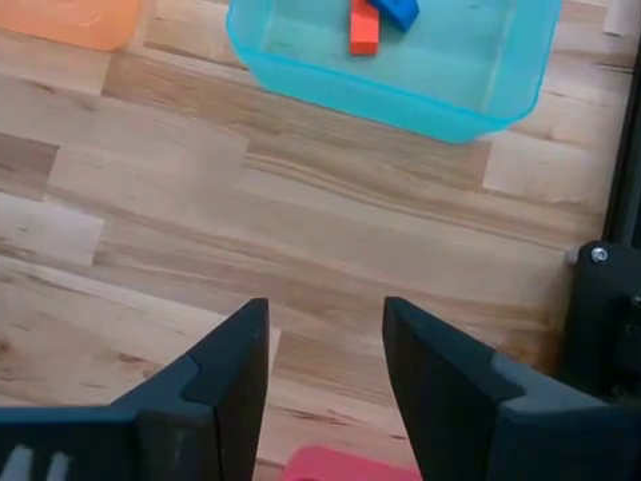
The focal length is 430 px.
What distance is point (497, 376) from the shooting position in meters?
0.069

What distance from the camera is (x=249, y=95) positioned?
316 millimetres

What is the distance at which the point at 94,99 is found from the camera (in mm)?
312

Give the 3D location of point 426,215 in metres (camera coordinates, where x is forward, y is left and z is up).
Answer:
(0.312, -0.074, 0.017)

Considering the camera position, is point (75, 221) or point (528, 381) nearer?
point (528, 381)

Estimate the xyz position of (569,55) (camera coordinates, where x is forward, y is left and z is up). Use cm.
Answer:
(32.8, -18.1, 13.5)

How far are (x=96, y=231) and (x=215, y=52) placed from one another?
15.9 centimetres

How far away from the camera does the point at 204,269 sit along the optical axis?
303 millimetres

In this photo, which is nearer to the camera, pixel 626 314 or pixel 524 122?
pixel 626 314

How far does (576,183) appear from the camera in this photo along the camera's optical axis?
319mm

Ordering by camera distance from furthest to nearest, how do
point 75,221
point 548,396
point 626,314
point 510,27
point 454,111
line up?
1. point 510,27
2. point 75,221
3. point 626,314
4. point 454,111
5. point 548,396

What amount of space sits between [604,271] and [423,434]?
255 mm

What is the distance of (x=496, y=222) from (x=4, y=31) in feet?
1.297

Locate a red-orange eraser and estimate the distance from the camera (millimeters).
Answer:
(363, 24), 315 millimeters

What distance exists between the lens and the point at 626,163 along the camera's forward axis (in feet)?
1.023

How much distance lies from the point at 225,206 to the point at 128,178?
7.4 cm

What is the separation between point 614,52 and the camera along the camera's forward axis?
1.081ft

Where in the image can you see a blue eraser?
[397, 11]

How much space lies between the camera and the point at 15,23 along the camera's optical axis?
31.5cm
